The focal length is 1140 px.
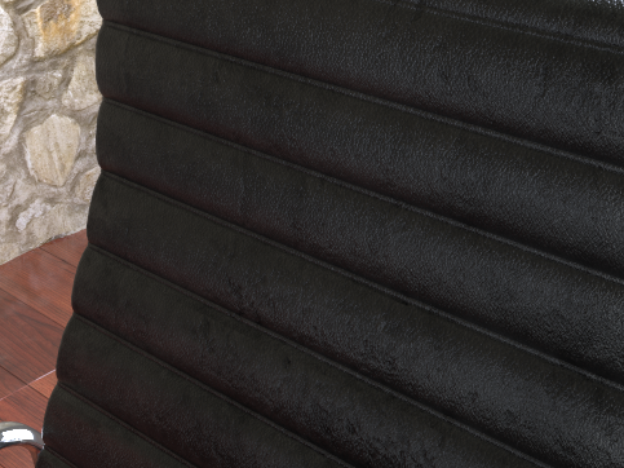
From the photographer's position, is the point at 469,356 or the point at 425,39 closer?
the point at 425,39

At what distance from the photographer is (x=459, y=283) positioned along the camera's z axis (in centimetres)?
56

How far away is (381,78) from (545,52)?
0.10 meters

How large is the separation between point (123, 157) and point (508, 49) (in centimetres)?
32

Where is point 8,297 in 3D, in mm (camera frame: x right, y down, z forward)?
(-598, 124, 2354)

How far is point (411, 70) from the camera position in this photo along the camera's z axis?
546mm

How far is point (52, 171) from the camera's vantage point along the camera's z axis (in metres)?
2.50

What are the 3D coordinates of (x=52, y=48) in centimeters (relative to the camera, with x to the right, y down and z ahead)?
(-53, -38, 241)

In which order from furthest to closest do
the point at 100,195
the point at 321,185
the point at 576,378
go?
the point at 100,195
the point at 321,185
the point at 576,378

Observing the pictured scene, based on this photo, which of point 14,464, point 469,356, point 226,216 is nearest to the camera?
point 469,356

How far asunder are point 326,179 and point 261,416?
0.15 meters

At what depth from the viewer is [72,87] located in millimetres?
2457

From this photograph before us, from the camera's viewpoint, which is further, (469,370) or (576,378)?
(469,370)

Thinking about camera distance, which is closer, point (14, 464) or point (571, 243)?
point (571, 243)

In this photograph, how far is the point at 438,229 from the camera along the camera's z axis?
22.4 inches

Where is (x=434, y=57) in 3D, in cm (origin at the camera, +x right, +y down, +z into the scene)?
(6, -8, 53)

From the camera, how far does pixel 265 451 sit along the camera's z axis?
68 cm

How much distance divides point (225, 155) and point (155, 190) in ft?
0.26

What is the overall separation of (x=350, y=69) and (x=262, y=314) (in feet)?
0.55

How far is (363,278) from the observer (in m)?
0.62

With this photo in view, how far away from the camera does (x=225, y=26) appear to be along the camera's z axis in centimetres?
64

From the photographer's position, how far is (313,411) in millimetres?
648

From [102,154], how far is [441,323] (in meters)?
0.28
